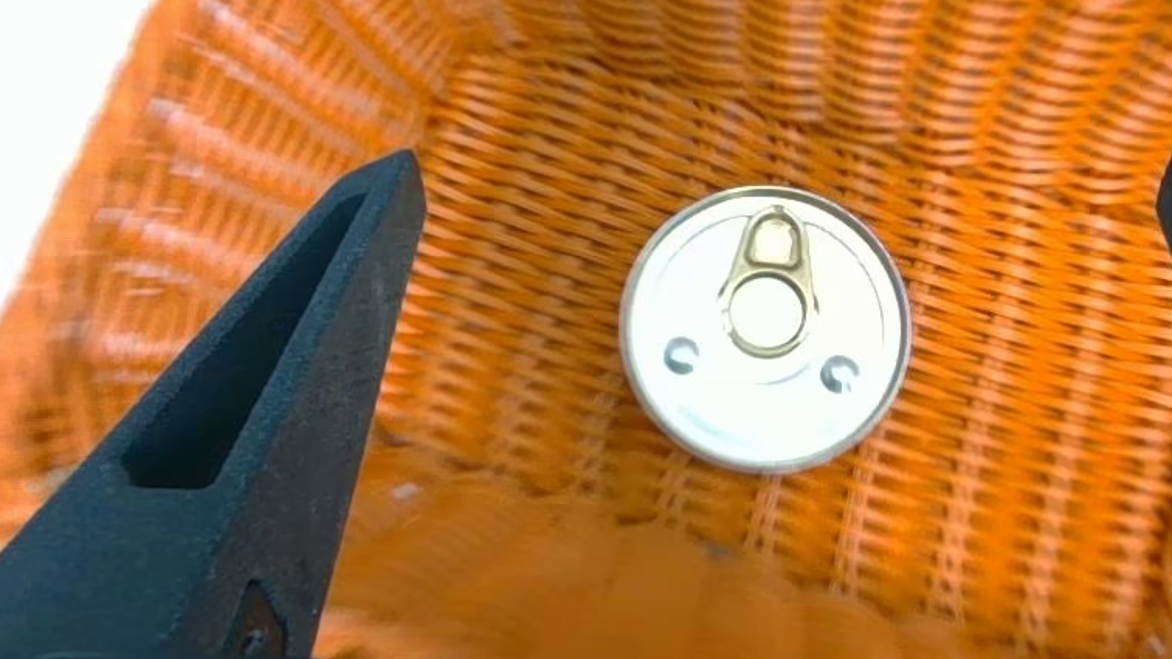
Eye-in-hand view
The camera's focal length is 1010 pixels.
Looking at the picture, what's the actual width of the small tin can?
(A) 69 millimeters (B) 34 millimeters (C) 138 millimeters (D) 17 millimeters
A
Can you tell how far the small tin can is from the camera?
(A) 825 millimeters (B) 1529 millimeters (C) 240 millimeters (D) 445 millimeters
C
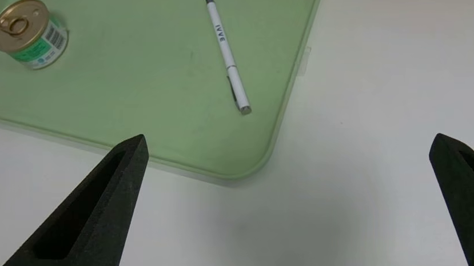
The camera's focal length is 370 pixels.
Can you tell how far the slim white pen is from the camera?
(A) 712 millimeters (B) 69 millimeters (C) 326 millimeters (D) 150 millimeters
C
